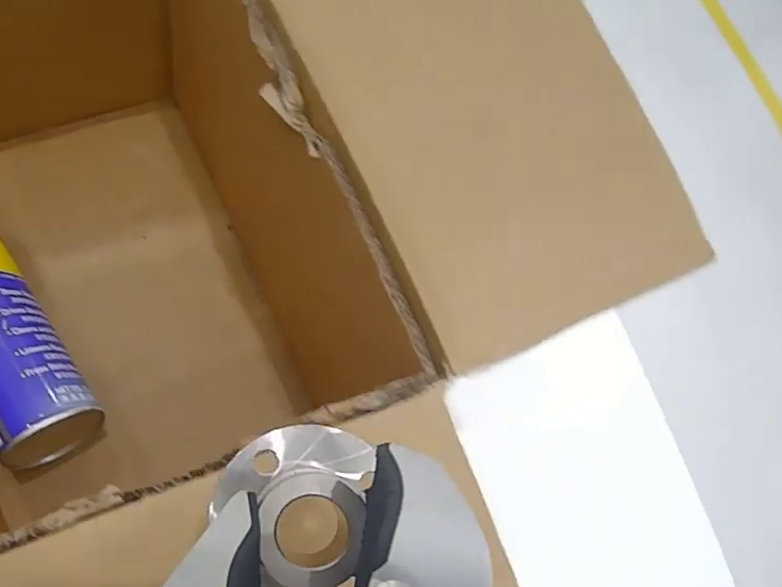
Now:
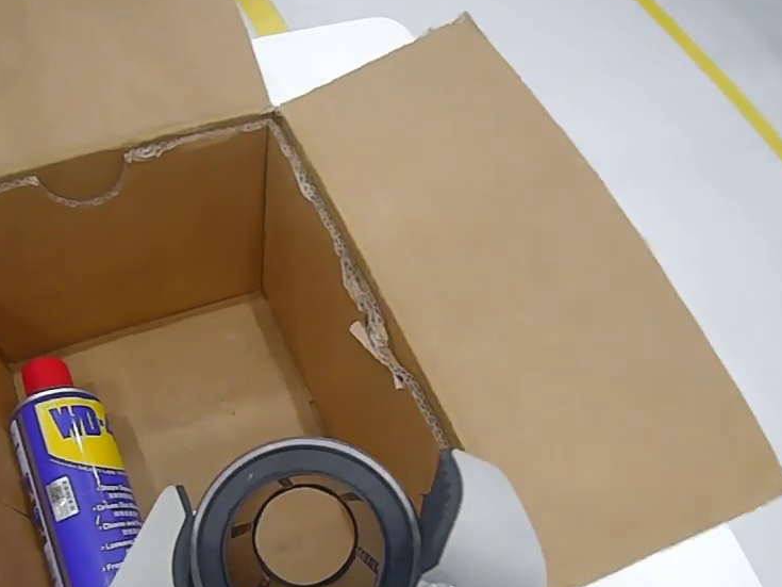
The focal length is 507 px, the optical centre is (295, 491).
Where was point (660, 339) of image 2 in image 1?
[596, 104]
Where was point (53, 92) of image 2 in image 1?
out of view
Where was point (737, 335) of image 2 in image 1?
hidden
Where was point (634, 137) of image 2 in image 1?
[590, 1]
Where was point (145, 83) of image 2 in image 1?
out of view
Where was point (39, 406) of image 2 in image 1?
out of view
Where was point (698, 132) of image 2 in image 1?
[655, 2]
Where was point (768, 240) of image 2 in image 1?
[714, 123]
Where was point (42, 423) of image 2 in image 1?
out of view
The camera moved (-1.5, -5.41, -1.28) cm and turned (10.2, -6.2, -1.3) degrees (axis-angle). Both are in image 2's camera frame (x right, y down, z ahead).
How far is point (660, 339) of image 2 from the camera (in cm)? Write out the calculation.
Same point in image 1: (596, 104)
Lens distortion: too large to triangulate
Estimated depth ≈ 22.4 cm
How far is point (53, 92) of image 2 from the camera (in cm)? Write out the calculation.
Same point in image 1: out of view, so can't triangulate
Estimated depth ≈ 26.8 cm
